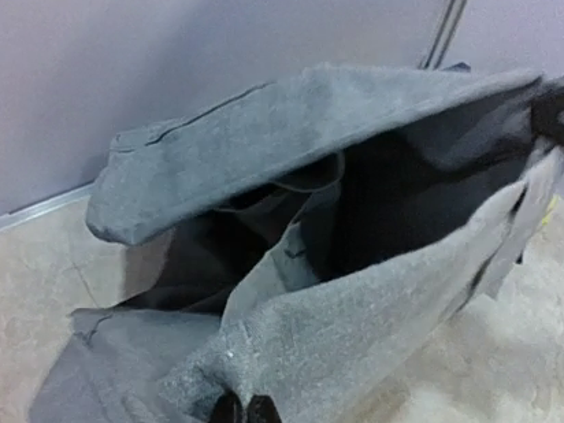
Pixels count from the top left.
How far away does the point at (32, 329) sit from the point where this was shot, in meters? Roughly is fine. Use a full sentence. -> In camera coordinates, the point at (32, 329) has a depth of 0.41 m.
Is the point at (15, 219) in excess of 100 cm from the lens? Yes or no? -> No.
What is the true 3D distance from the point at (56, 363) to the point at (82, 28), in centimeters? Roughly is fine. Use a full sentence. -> A straight line from the point at (56, 363) to the point at (82, 28) would be 32 cm long.
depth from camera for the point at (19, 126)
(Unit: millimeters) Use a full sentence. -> The distance from the camera to the point at (19, 126) is 419 mm.
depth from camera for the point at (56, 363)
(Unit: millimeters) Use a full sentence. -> Relative to the camera, the point at (56, 363) sits at a depth of 391 mm.
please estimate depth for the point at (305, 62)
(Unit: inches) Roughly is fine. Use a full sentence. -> Looking through the camera, the point at (305, 62) is about 25 in away.
